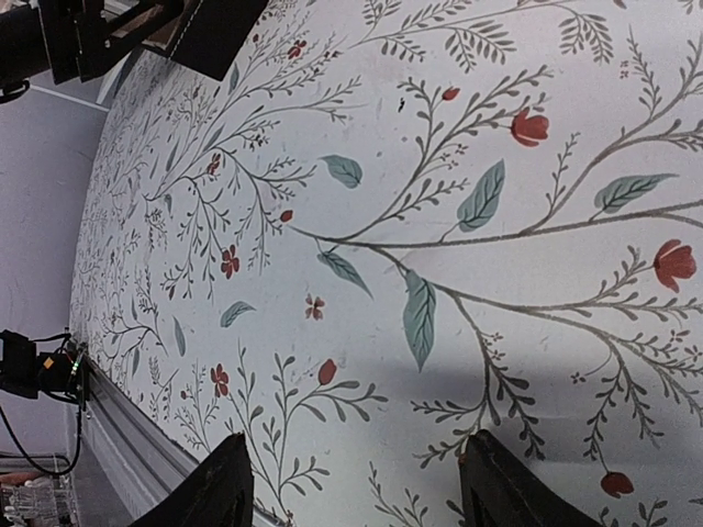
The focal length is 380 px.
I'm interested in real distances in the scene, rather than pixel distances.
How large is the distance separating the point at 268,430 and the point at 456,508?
9.0 cm

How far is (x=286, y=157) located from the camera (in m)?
0.171

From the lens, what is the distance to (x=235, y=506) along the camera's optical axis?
0.080 meters

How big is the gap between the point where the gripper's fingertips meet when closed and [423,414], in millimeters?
25

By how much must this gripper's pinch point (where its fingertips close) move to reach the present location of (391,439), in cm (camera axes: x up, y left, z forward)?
(-0.6, -1.1, 1.9)

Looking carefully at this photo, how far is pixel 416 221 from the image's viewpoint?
120 mm

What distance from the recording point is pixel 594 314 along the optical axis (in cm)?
8.0

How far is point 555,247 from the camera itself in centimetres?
9.0

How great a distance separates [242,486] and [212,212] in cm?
16.4

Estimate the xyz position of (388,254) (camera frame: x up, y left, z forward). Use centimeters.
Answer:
(0.2, -1.2, 12.5)

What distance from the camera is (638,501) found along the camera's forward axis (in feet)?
0.201

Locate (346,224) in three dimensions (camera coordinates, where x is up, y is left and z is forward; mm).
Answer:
(14, 2, 140)

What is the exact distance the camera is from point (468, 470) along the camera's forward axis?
0.298ft

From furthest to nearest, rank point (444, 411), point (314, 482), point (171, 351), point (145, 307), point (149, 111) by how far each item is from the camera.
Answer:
1. point (149, 111)
2. point (145, 307)
3. point (171, 351)
4. point (314, 482)
5. point (444, 411)

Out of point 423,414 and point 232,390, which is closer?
point 423,414

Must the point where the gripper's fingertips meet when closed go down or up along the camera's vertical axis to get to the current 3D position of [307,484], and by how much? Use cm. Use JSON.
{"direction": "down", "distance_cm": 3.8}

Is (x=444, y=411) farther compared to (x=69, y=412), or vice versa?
(x=69, y=412)

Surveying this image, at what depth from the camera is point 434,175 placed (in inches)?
4.64

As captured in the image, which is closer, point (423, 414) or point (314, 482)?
point (423, 414)

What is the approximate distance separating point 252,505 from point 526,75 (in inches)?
6.13

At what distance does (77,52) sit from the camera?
0.172 m

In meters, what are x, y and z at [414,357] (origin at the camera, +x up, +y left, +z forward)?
(-0.030, -0.019, 0.113)

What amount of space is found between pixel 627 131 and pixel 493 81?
0.047 metres

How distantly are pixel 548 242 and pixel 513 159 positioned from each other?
0.027m

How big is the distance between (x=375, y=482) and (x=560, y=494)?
62mm

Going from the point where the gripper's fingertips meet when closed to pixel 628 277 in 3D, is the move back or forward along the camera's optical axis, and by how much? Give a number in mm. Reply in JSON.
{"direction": "back", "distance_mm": 18}

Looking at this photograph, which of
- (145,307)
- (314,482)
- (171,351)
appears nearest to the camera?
(314,482)
